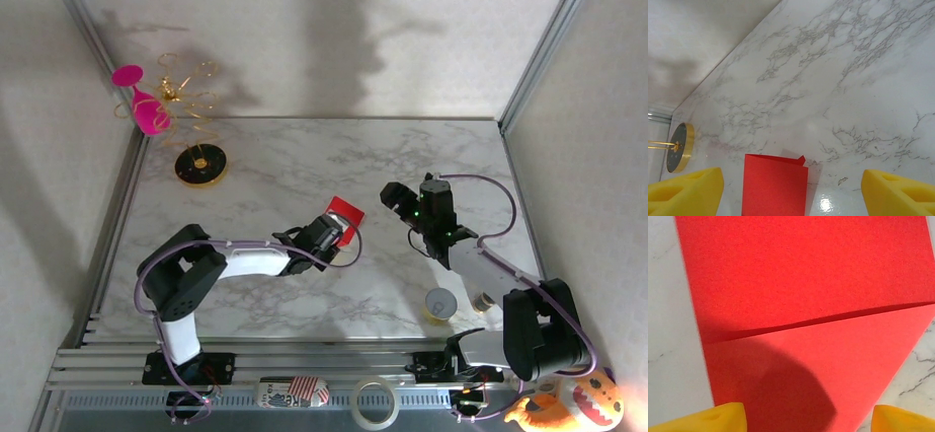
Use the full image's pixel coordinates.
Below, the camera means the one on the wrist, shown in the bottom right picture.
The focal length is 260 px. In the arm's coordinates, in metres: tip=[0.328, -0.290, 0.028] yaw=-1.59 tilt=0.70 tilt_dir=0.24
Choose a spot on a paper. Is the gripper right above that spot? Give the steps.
Paper: pixel (800, 277)
Going straight down, the gripper lands at: (815, 413)
Gap right in the picture ≈ -0.007 m
Gap up in the picture ≈ 0.059 m
Picture right, in the arm's axes = (cos(yaw), sin(yaw)) = (cos(-1.59), sin(-1.59)) = (-0.019, -1.000)
Picture up, in the arm's axes = (-sin(yaw), cos(yaw)) = (1.000, -0.019)
Move = gap right × picture right + gap up × picture up = -0.007 × (-0.019, -1.000) + 0.059 × (1.000, -0.019) = (0.059, 0.006) m
Goal = tip + move = (0.328, -0.290) + (0.059, 0.006) = (0.387, -0.284) m
Length of the move = √(0.059² + 0.006²) = 0.059 m
Lined up (within 0.02 m)? 0.059 ≥ 0.02, so no
